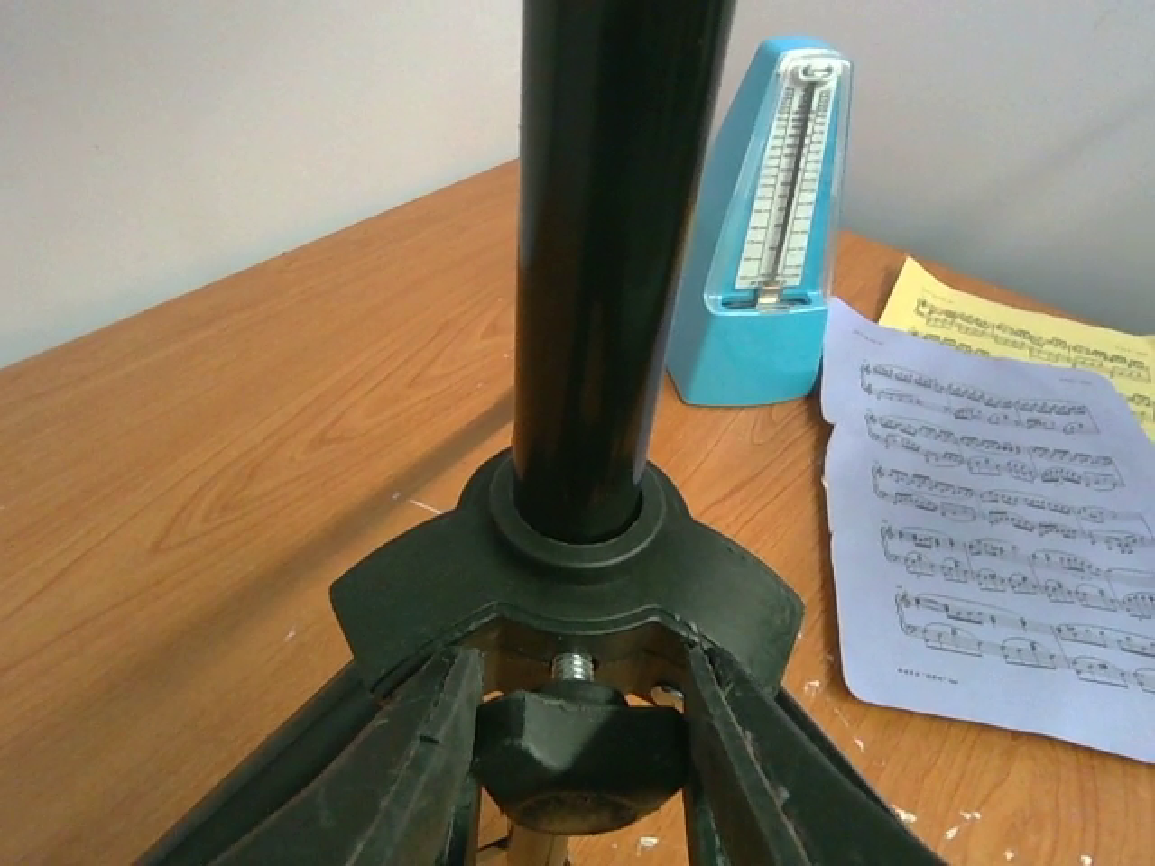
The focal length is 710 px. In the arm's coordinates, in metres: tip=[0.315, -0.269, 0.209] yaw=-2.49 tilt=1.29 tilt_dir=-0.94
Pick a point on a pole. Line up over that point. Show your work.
Pole: pixel (619, 73)
Spot straight below the gripper: (581, 693)
Error right in the image ≈ -0.002 m
Error up in the image ≈ 0.018 m
Image right, in the arm's axes = (cos(yaw), sin(yaw)) = (cos(-2.49), sin(-2.49)) = (-0.795, -0.606)
Image up, in the arm's axes = (-sin(yaw), cos(yaw)) = (0.606, -0.795)
Move = error right × image right + error up × image up = -0.002 × (-0.795, -0.606) + 0.018 × (0.606, -0.795) = (0.012, -0.013) m
Goal = tip + move = (0.315, -0.269) + (0.012, -0.013) = (0.327, -0.282) m
Length of the move = √(0.012² + (-0.013)²) = 0.018 m
Lined up before moving (within 0.02 m)? 0.018 < 0.02, so yes
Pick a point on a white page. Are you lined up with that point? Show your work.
White page: pixel (993, 479)
Spot straight below the gripper: (581, 693)
Error right in the image ≈ 0.260 m
Error up in the image ≈ 0.250 m
Image right, in the arm's axes = (cos(yaw), sin(yaw)) = (cos(-2.49), sin(-2.49)) = (-0.795, -0.606)
Image up, in the arm's axes = (-sin(yaw), cos(yaw)) = (0.606, -0.795)
Move = error right × image right + error up × image up = 0.260 × (-0.795, -0.606) + 0.250 × (0.606, -0.795) = (-0.055, -0.356) m
Goal = tip + move = (0.315, -0.269) + (-0.055, -0.356) = (0.260, -0.625) m
Length of the move = √((-0.055)² + (-0.356)²) = 0.360 m
Lined up (within 0.02 m)? 0.360 ≥ 0.02, so no
